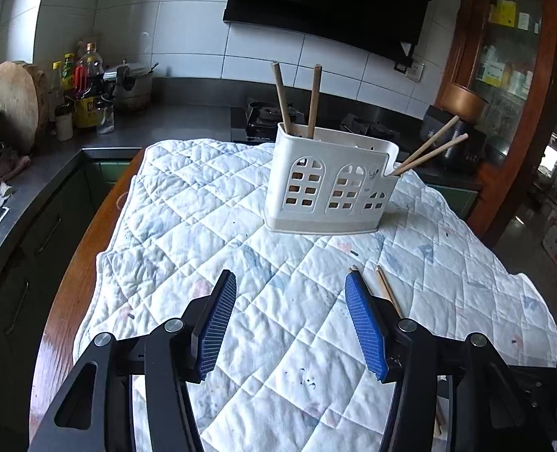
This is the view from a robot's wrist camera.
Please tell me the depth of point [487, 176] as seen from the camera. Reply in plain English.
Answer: Depth: 881 millimeters.
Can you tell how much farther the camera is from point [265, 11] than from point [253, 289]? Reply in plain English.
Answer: By about 450 millimeters.
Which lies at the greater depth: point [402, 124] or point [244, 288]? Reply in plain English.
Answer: Point [402, 124] sits farther back.
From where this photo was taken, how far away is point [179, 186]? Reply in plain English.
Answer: 416 millimeters.
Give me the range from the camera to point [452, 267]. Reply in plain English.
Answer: Roughly 364 millimeters from the viewpoint.
